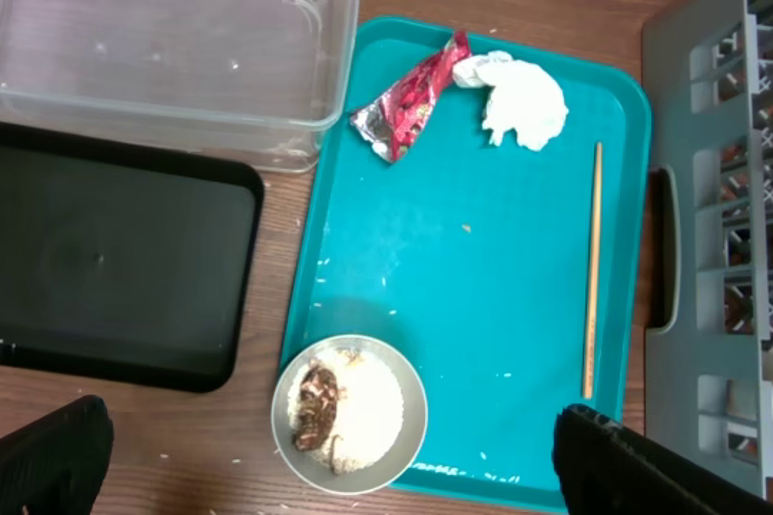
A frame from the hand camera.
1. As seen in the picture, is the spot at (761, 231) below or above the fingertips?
Above.
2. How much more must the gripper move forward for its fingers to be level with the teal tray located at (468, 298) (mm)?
290 mm.
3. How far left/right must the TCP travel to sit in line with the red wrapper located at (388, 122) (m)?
0.046 m to the right.
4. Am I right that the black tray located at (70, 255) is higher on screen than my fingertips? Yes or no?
Yes.
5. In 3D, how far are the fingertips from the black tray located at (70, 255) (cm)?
37.1 cm.
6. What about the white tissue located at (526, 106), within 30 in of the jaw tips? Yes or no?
Yes.
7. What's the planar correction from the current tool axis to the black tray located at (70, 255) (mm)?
223 mm to the left, then 97 mm down.
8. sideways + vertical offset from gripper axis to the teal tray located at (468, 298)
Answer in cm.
12.0 cm to the right, then 14.3 cm down.
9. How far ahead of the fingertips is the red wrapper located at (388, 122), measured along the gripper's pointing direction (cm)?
34.5 cm.
